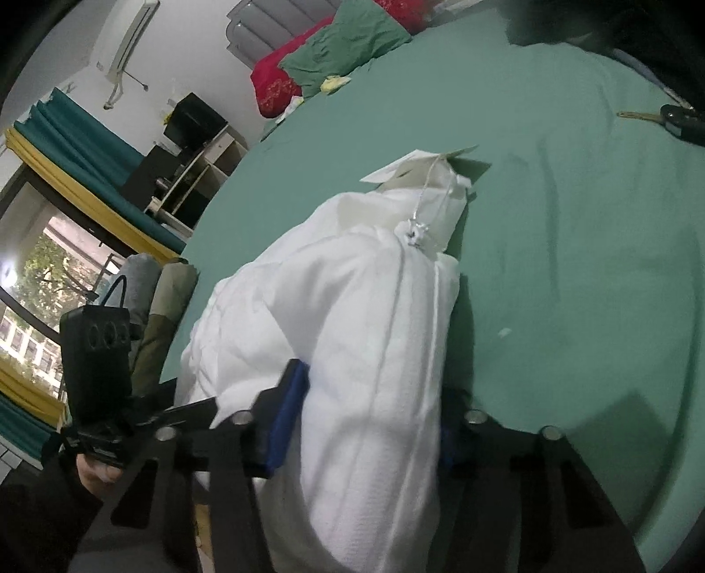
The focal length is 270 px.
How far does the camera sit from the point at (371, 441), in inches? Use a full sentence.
Looking through the camera, the point at (371, 441) is about 3.5 inches away.
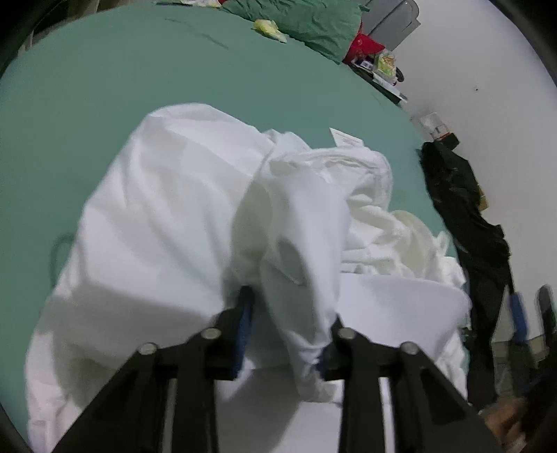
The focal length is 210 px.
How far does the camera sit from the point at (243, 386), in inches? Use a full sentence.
Looking through the camera, the point at (243, 386) is about 3.8 inches away.
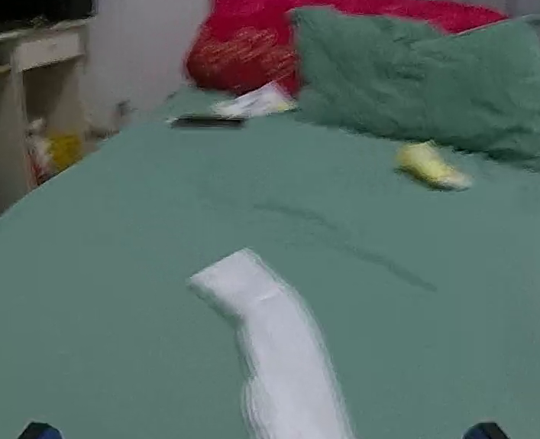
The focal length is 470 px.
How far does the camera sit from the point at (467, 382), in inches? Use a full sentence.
Looking through the camera, the point at (467, 382) is about 14.2 inches away.
